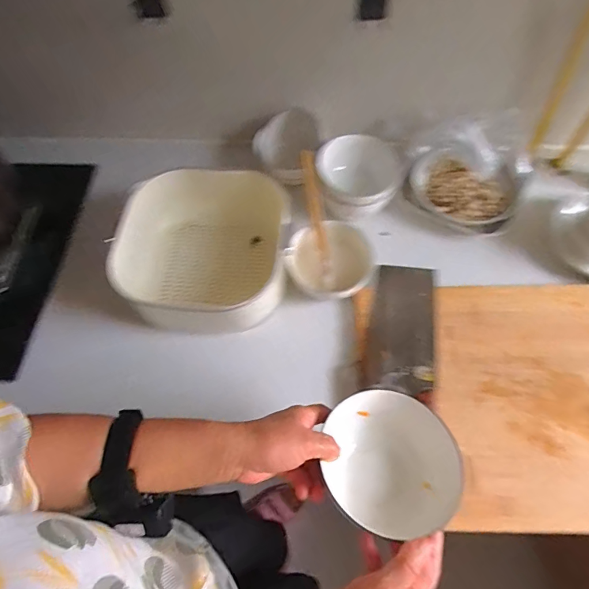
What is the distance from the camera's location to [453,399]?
0.561 metres

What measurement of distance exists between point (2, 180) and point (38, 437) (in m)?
0.776

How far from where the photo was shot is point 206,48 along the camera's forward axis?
3.389ft

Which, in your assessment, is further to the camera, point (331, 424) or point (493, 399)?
point (493, 399)

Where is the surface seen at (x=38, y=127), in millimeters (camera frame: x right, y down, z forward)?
(-629, -412, 997)

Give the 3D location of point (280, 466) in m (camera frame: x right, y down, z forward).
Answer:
(-0.012, 0.151, 0.357)

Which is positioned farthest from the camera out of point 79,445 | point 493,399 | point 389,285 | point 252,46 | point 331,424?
point 252,46

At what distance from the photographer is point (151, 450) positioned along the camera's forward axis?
342 millimetres

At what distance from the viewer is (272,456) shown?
35.2 cm

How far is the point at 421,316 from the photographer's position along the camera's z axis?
61.3 cm

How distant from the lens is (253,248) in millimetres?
739

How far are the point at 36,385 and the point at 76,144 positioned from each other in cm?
69.8

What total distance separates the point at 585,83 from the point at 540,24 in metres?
0.120

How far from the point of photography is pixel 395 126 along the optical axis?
0.804m

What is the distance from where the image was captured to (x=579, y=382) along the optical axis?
56.6 centimetres

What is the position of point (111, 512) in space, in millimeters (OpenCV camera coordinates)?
(-158, 187, 349)

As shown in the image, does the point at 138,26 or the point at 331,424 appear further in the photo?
the point at 138,26

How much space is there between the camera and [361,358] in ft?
1.969

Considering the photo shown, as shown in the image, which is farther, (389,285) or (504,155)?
(504,155)

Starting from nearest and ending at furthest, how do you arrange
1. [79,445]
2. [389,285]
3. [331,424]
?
1. [79,445]
2. [331,424]
3. [389,285]

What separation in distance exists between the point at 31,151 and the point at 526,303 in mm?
1181

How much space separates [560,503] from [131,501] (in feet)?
1.610

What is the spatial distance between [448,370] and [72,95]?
1.111m
